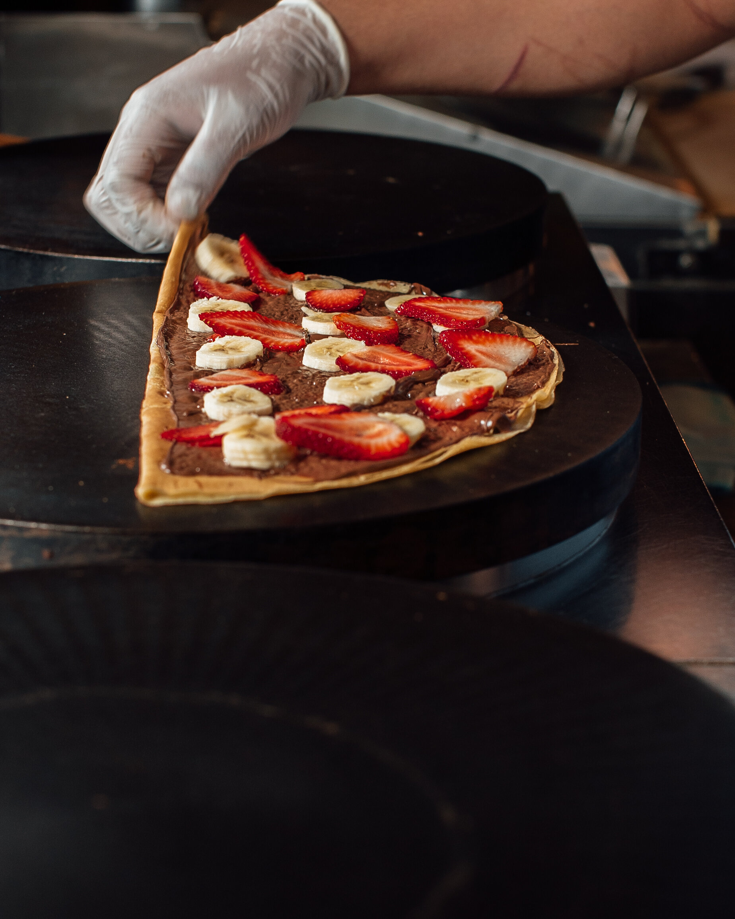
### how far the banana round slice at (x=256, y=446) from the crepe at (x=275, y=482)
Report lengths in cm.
2.0 centimetres

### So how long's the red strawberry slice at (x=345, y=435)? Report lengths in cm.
I make the red strawberry slice at (x=345, y=435) about 5.8 centimetres.

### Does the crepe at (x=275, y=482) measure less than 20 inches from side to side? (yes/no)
Yes.

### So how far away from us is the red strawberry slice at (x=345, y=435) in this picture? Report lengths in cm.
Depth: 60.0 centimetres.

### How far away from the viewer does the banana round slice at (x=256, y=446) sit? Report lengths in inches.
Roughly 23.0 inches from the viewpoint.

